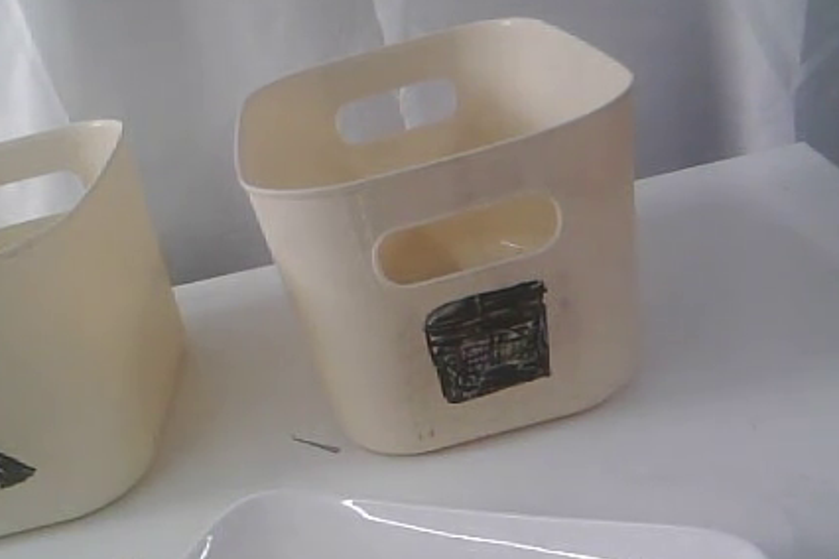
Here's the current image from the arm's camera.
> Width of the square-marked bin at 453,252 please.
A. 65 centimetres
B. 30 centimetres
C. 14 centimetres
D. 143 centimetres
C. 14 centimetres
